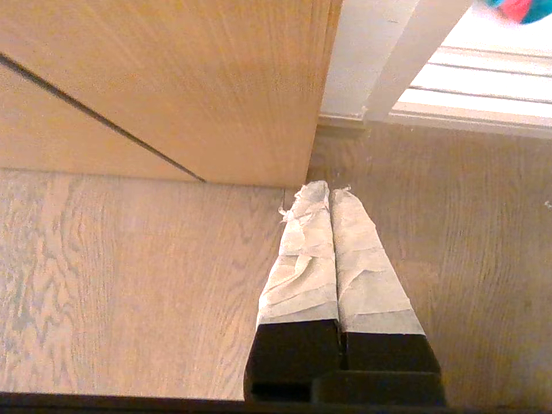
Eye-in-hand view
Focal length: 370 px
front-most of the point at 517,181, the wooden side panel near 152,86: The wooden side panel near 152,86.
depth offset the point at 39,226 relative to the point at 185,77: 17.0 inches.
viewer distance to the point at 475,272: 22.7 inches.
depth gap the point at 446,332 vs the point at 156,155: 7.3 inches.
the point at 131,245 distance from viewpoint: 23.7 inches.
